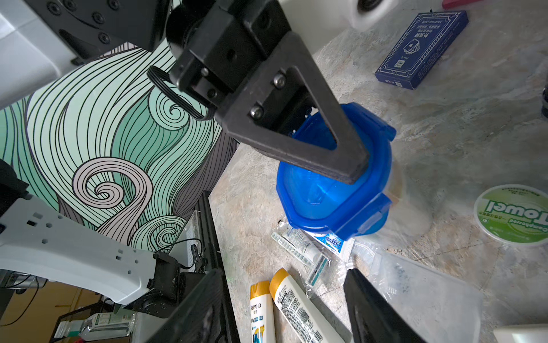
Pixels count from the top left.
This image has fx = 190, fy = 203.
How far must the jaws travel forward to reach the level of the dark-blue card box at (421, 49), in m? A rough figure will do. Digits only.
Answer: 0.23
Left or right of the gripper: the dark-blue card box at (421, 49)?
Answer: right
